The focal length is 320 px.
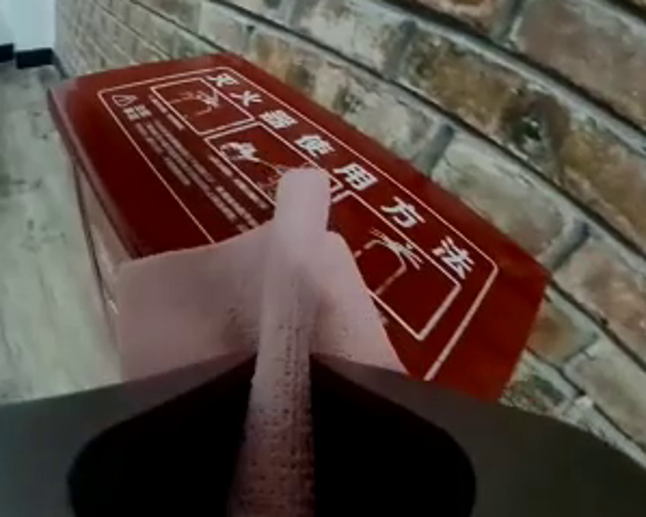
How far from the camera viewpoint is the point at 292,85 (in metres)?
0.297

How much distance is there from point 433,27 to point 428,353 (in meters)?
0.212

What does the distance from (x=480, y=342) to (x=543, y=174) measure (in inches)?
4.94

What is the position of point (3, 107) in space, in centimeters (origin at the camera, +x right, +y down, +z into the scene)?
(-126.9, -55.0, 84.3)

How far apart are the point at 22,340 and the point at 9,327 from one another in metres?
0.046

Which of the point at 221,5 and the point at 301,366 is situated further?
the point at 221,5

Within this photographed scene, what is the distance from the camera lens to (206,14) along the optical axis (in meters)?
0.329

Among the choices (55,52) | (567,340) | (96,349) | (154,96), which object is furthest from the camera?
(55,52)

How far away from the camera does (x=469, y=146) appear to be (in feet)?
0.720

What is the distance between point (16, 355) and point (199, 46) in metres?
0.663

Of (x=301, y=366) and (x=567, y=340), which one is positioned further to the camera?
(x=567, y=340)

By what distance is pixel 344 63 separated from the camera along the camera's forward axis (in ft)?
0.822

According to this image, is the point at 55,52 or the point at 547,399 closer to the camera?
the point at 547,399

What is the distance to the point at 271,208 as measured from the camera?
16.6cm

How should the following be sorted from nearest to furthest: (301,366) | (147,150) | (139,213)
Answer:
1. (301,366)
2. (139,213)
3. (147,150)

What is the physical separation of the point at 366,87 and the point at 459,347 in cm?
21.0

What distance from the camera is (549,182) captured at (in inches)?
7.68

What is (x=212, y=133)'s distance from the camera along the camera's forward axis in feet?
0.638

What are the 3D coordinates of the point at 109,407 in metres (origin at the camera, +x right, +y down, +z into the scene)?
(-0.043, 0.033, 0.058)

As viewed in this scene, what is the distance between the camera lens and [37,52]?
3.429 ft

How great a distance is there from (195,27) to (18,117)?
1.097m

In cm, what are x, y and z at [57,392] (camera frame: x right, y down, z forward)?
(-47.4, 27.0, 48.2)

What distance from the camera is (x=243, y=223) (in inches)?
6.12
